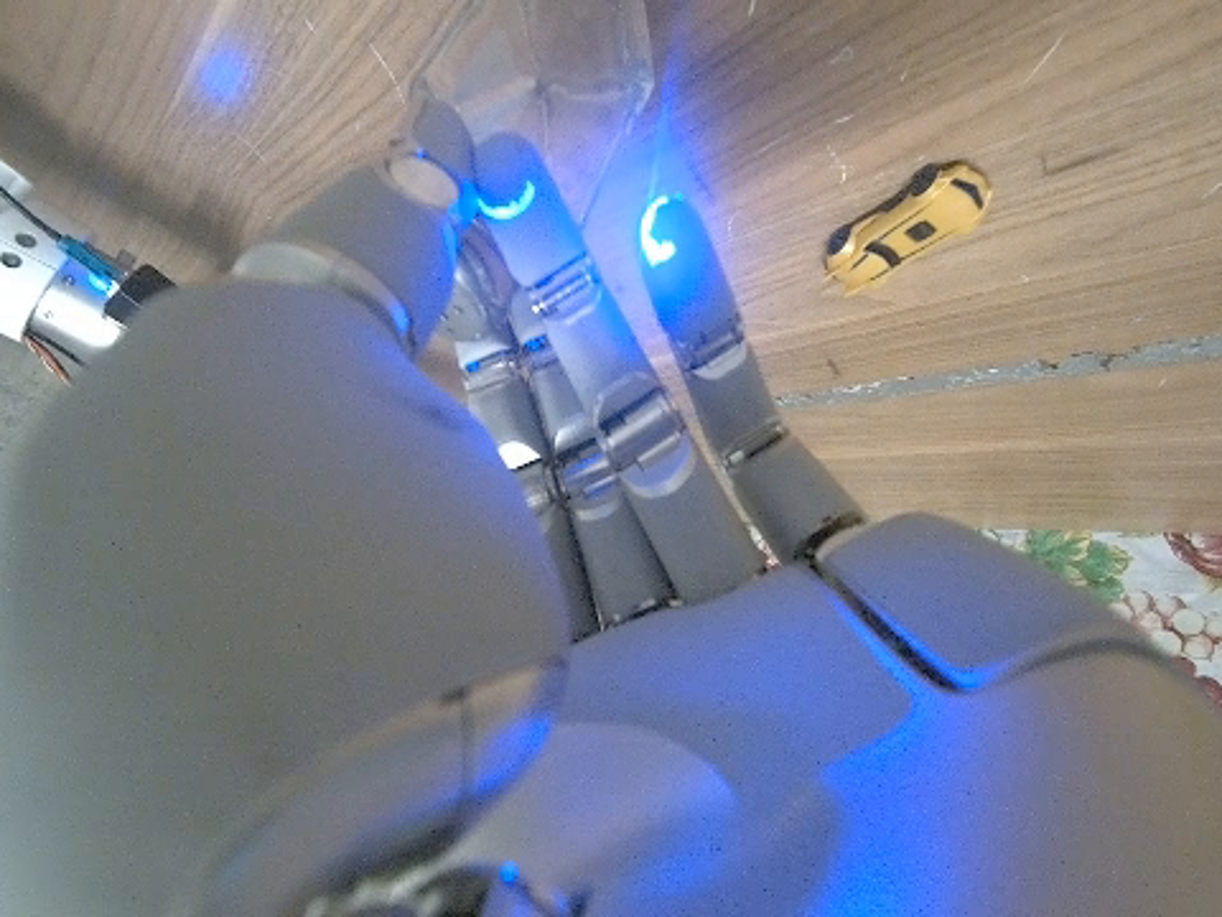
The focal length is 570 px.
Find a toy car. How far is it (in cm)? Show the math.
Position in the image: (905, 222)
Edge pixels: (892, 198), (923, 254)
Apparent size = sqrt((923 - 892)^2 + (254 - 198)^2) = 64 px
Physical size: about 2.7 cm
Depth = focal length * physical size / apparent size = 570 * 2.7 / 64 = 24.0 cm
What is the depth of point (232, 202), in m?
0.37
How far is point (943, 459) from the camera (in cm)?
44.7
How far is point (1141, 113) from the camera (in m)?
0.19
